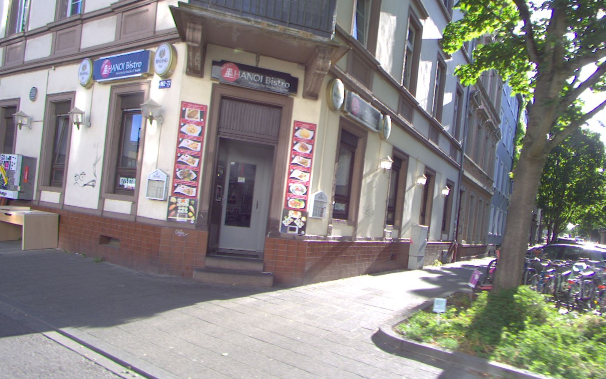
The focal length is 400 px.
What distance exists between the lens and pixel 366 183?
9832 mm

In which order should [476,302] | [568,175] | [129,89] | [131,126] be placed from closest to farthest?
[476,302], [129,89], [131,126], [568,175]

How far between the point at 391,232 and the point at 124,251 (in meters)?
6.98

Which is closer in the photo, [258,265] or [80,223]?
[258,265]

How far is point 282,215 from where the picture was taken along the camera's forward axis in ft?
25.2

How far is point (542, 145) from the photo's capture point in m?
5.69

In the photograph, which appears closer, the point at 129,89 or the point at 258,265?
the point at 258,265

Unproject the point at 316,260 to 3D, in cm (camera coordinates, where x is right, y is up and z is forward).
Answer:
(28, -137, 789)

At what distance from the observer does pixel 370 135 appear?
980 cm

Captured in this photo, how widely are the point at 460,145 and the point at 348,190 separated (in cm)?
1002

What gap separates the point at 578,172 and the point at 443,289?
2297 centimetres

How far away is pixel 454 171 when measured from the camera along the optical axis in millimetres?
17132

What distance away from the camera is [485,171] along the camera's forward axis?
23.6 metres

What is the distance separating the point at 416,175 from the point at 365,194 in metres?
3.84

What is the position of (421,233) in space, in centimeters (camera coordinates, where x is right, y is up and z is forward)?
(386, -138, 1254)

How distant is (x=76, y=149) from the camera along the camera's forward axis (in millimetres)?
9235

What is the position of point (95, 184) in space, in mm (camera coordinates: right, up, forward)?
(-4350, 82, 8645)

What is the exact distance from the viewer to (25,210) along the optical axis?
9274mm

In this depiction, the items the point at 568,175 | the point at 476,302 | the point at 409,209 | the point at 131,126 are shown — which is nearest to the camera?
the point at 476,302

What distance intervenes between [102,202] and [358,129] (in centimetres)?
569

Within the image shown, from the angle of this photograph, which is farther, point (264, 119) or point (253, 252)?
point (253, 252)

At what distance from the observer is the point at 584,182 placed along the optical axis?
26.8m

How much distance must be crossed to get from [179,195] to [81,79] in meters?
3.89
